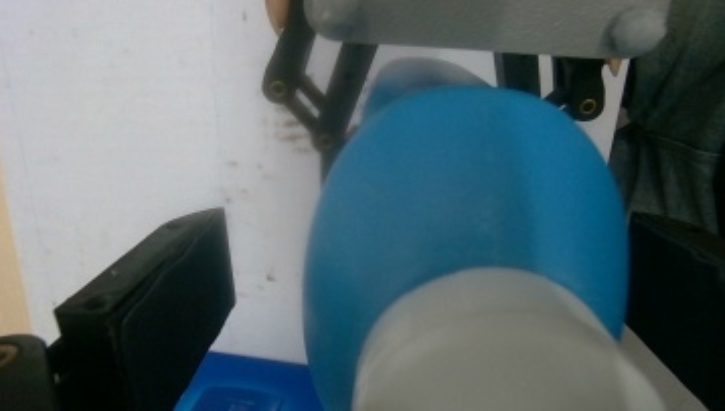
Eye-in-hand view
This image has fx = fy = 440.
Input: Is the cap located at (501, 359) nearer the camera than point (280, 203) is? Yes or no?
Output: Yes.
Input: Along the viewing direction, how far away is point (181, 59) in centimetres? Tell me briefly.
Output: Estimated at 34.2 cm.
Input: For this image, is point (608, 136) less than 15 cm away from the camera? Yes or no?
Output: No.
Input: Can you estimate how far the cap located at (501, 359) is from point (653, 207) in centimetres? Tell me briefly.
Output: Around 48.5 cm, point to point.
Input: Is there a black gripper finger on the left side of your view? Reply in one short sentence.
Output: Yes, a black finger is visible on the left.
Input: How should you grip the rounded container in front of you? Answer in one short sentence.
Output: Close your jaws gently around its sides so you don't squeeze or dent it.
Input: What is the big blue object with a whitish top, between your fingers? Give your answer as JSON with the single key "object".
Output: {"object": "bottle"}
